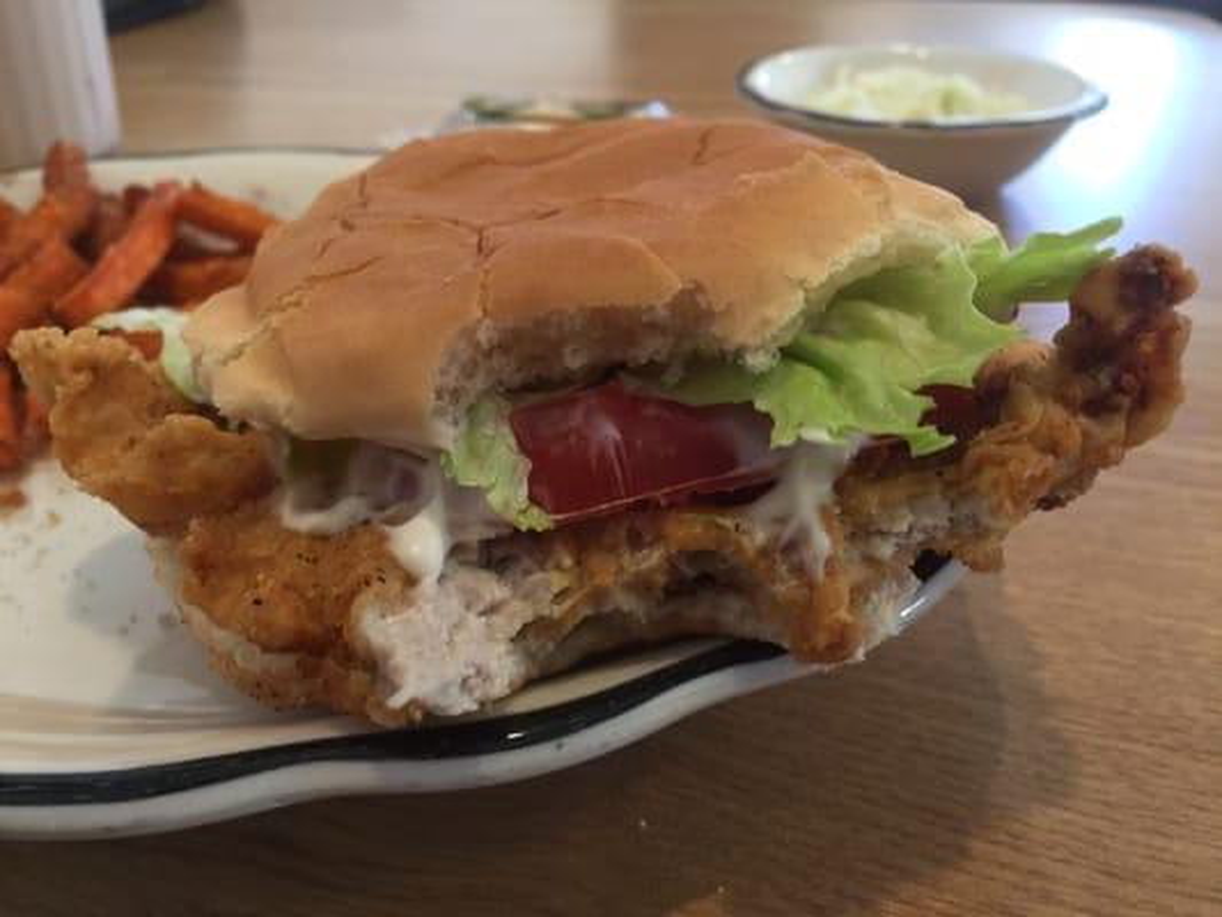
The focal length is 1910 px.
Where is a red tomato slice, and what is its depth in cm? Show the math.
Location: (636, 450)
Edges: (523, 452), (769, 448)
Apparent size = √((769 − 523)² + (452 − 448)²) = 246 px
Actual size ≈ 3.6 cm
Distance from the camera = focal length × actual size ÷ apparent size = 1910 × 3.6 ÷ 246 = 28.0 cm
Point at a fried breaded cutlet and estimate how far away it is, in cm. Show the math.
Location: (608, 558)
Edges: (168, 576), (1168, 420)
Apparent size = √((1168 − 168)² + (576 − 420)²) = 1012 px
Actual size ≈ 15.0 cm
Distance from the camera = focal length × actual size ÷ apparent size = 1910 × 15.0 ÷ 1012 = 28.3 cm
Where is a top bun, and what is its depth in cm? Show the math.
Location: (551, 271)
Edges: (193, 347), (950, 196)
Apparent size = √((950 − 193)² + (347 − 196)²) = 772 px
Actual size ≈ 11.5 cm
Distance from the camera = focal length × actual size ÷ apparent size = 1910 × 11.5 ÷ 772 = 28.5 cm
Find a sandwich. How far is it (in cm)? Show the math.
Location: (599, 413)
Edges: (76, 477), (1186, 331)
Apparent size = √((1186 − 76)² + (477 − 331)²) = 1120 px
Actual size ≈ 16.6 cm
Distance from the camera = focal length × actual size ÷ apparent size = 1910 × 16.6 ÷ 1120 = 28.3 cm
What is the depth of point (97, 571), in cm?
34.5
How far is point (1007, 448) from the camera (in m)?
0.28
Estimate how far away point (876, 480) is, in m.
0.29
